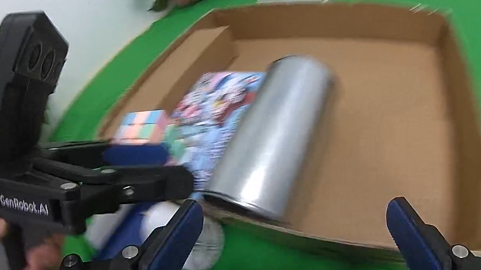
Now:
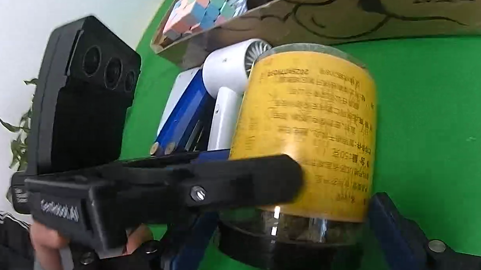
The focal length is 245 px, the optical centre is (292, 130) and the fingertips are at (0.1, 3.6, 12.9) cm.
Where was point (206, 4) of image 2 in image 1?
[159, 143]
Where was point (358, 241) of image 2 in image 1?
out of view
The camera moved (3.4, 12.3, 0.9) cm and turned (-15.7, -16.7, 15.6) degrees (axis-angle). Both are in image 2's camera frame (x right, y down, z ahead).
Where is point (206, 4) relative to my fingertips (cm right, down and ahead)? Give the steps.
Same point in image 1: (159, 143)
Lens distortion: too large to triangulate
Depth: about 27.1 cm
Right of the camera: about -11.0 cm
Down from the camera: about -16.3 cm
From the fingertips = (right, down, depth) - fingertips = (-11.0, -16.3, 27.1) - (0.1, 3.6, 12.9) = (-11.1, -19.9, 14.2) cm
Between the fingers? no
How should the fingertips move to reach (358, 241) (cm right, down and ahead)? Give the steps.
Same point in image 1: out of view, so can't triangulate
Depth: about 11.2 cm
Right of the camera: about 3.3 cm
Down from the camera: about 5.6 cm
From the fingertips = (right, down, depth) - fingertips = (3.3, 5.6, 11.2) - (0.1, 3.6, 12.9) = (3.2, 2.0, -1.7) cm
Between the fingers? maybe
